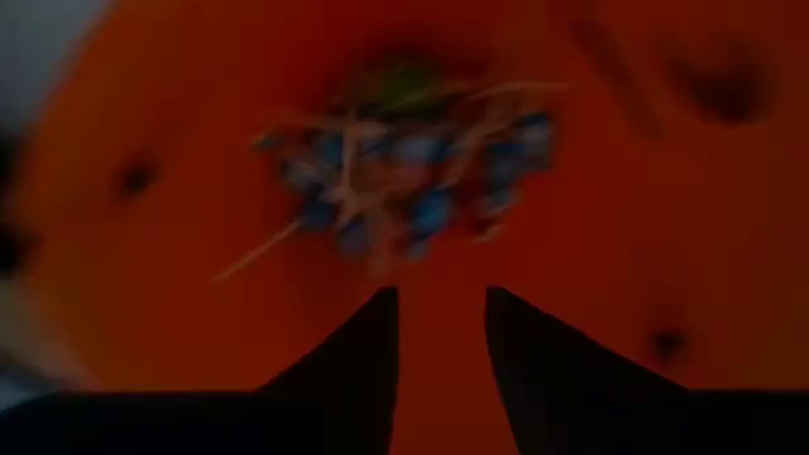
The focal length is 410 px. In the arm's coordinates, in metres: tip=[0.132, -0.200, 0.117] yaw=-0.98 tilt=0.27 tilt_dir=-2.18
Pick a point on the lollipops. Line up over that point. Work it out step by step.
Lollipops: at (405, 164)
Where the gripper would land: (410, 158)
Offset right in the picture ≈ -0.003 m
Offset up in the picture ≈ -0.004 m
Picture right, in the arm's axes = (cos(yaw), sin(yaw)) = (cos(-0.98), sin(-0.98)) = (0.557, -0.830)
Picture up, in the arm's axes = (-sin(yaw), cos(yaw)) = (0.830, 0.557)
Move = offset right · picture right + offset up · picture up = -0.003 · (0.557, -0.830) + (-0.004) · (0.830, 0.557) = (-0.005, 0.000) m
Target = tip + move = (0.132, -0.200) + (-0.005, 0.000) = (0.127, -0.200) m
Distance to move = √((-0.005)² + 0.000²) = 0.005 m
Lined up already (within 0.02 m)? 0.005 < 0.02, so yes
